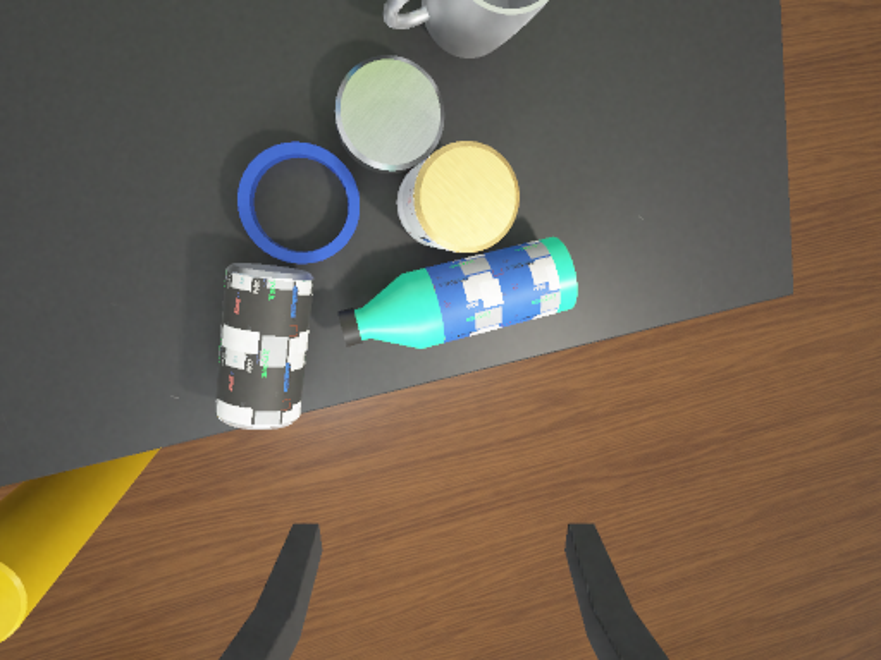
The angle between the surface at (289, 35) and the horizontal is 0 degrees.
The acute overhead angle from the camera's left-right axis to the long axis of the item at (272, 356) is 82 degrees.
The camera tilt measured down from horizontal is 75 degrees.
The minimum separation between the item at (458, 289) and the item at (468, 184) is 1 centimeter.
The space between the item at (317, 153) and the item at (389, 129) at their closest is 1 centimeter.
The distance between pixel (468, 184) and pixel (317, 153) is 14 centimeters.
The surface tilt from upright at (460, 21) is 1 degree.
